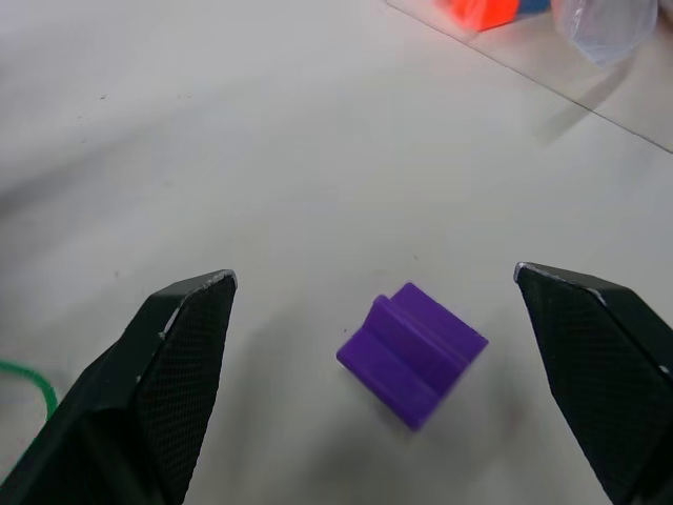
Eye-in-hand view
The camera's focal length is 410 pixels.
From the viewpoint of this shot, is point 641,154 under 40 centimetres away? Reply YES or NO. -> YES
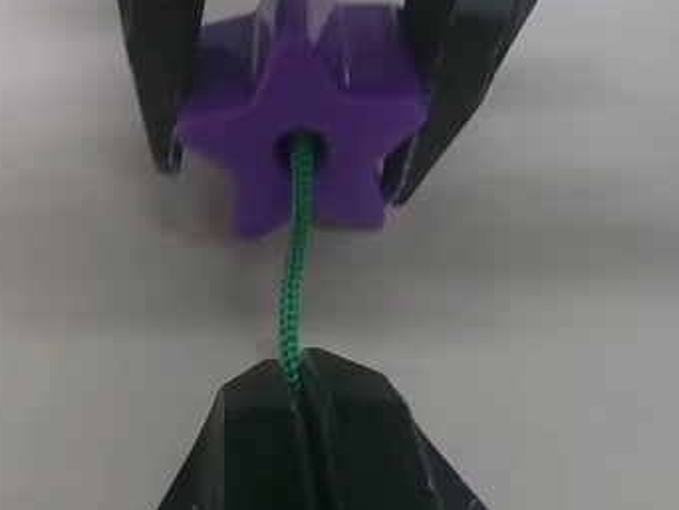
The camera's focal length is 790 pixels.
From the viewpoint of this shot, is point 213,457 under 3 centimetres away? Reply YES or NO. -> NO
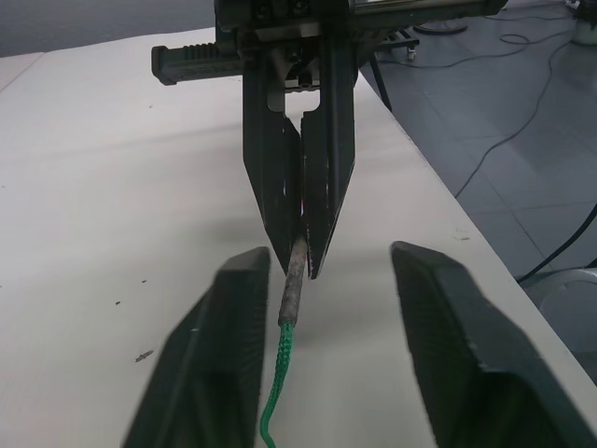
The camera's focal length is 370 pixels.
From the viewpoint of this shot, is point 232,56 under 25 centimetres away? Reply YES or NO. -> YES
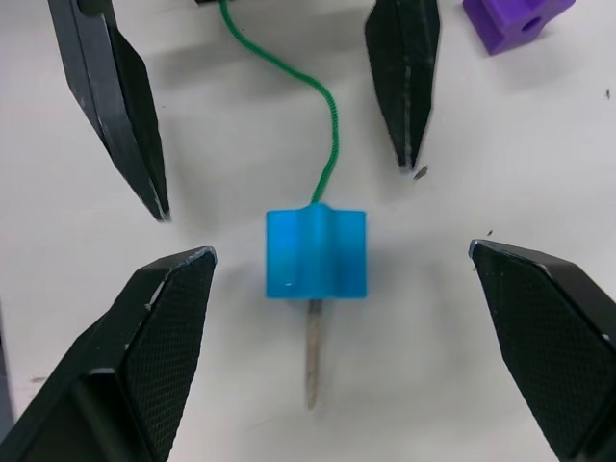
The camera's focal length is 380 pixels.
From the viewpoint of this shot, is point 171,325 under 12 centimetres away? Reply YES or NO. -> YES
